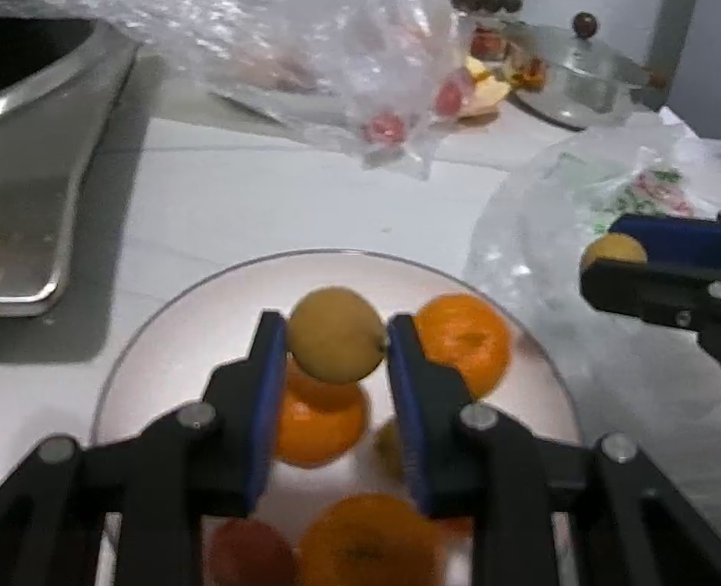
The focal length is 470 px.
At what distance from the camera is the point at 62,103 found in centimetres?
20.0

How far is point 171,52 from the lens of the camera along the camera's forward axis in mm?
287

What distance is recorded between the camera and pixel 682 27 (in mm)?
745

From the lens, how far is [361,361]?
0.116m

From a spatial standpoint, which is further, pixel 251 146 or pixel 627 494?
pixel 251 146

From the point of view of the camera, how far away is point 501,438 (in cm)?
7.7

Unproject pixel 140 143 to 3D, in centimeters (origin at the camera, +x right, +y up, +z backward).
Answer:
(-17.2, 11.2, -32.1)

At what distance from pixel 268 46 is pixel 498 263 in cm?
22.1

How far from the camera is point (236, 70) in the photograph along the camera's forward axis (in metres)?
0.306

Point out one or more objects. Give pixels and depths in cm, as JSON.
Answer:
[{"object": "yellow fruit", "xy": [337, 333], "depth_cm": 11.3}]

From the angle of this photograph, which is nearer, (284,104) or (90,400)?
(90,400)

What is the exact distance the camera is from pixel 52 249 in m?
0.146

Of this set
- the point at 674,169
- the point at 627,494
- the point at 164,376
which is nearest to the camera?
the point at 627,494

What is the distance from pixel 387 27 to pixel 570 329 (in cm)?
23.7

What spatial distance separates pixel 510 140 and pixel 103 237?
33.3 cm

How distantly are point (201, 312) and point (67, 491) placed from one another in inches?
5.28

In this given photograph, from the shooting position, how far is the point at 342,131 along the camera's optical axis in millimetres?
330

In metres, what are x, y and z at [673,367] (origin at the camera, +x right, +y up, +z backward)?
(0.177, -0.050, -0.221)
